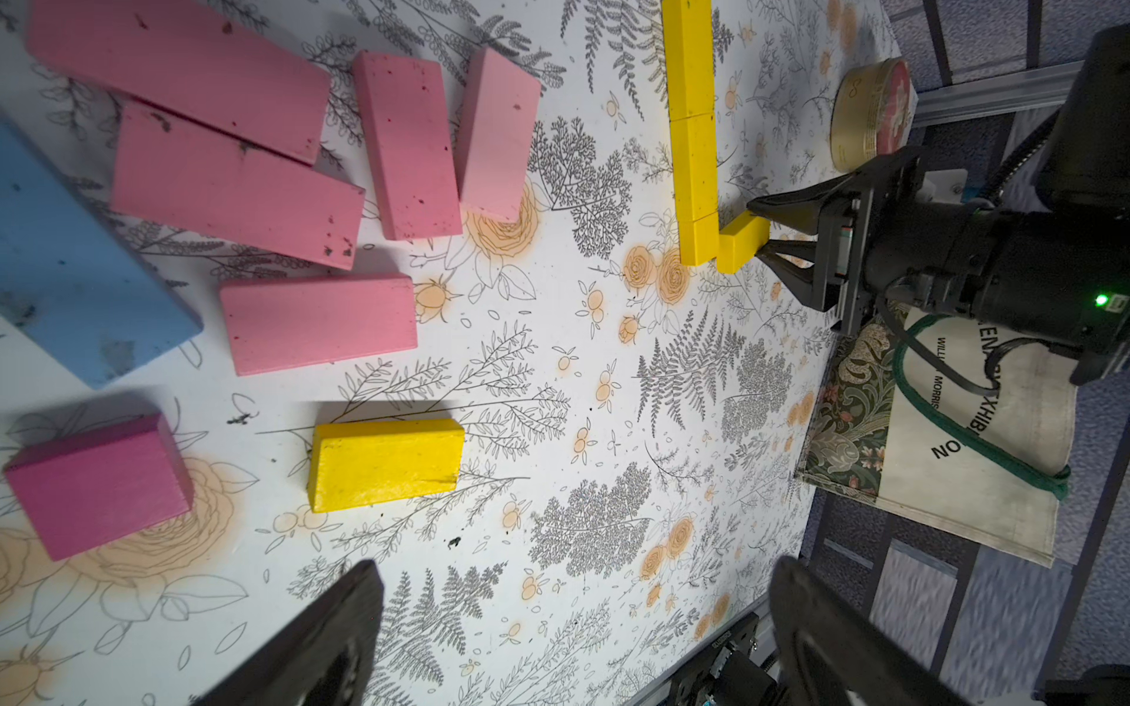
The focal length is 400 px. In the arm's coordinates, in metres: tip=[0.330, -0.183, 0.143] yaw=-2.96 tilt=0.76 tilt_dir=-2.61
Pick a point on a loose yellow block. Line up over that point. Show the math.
Loose yellow block: at (384, 464)
Spot straight below the gripper: (405, 429)
Gap right in the picture ≈ -0.009 m
Gap up in the picture ≈ -0.013 m
Picture right, in the arm's axes = (cos(yaw), sin(yaw)) = (cos(-2.96), sin(-2.96)) = (-0.984, -0.181)
Picture up, in the arm's axes = (-sin(yaw), cos(yaw)) = (0.181, -0.984)
Move = gap right × picture right + gap up × picture up = -0.009 × (-0.984, -0.181) + (-0.013) × (0.181, -0.984) = (0.007, 0.014) m
Target = tip + move = (0.330, -0.183) + (0.007, 0.014) = (0.337, -0.169) m
Distance to move = √(0.007² + 0.014²) = 0.016 m
Lined up before the move (within 0.02 m)? 0.016 < 0.02, so yes
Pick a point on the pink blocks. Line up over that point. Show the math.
Pink blocks: at (404, 147)
Spot straight below the gripper: (405, 429)
Gap right in the picture ≈ 0.007 m
Gap up in the picture ≈ 0.106 m
Picture right, in the arm's axes = (cos(yaw), sin(yaw)) = (cos(-2.96), sin(-2.96)) = (-0.984, -0.181)
Picture up, in the arm's axes = (-sin(yaw), cos(yaw)) = (0.181, -0.984)
Move = gap right × picture right + gap up × picture up = 0.007 × (-0.984, -0.181) + 0.106 × (0.181, -0.984) = (0.012, -0.106) m
Target = tip + move = (0.330, -0.183) + (0.012, -0.106) = (0.342, -0.289) m
Distance to move = √(0.012² + (-0.106)²) = 0.107 m
Lined up before the move (within 0.02 m)? 0.107 ≥ 0.02, so no
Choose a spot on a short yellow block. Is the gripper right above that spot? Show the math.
Short yellow block: at (743, 243)
Spot straight below the gripper: (405, 429)
Gap right in the picture ≈ 0.263 m
Gap up in the picture ≈ 0.075 m
Picture right, in the arm's axes = (cos(yaw), sin(yaw)) = (cos(-2.96), sin(-2.96)) = (-0.984, -0.181)
Picture up, in the arm's axes = (-sin(yaw), cos(yaw)) = (0.181, -0.984)
Move = gap right × picture right + gap up × picture up = 0.263 × (-0.984, -0.181) + 0.075 × (0.181, -0.984) = (-0.245, -0.121) m
Target = tip + move = (0.330, -0.183) + (-0.245, -0.121) = (0.085, -0.304) m
Distance to move = √((-0.245)² + (-0.121)²) = 0.273 m
Lined up (within 0.02 m)? 0.273 ≥ 0.02, so no
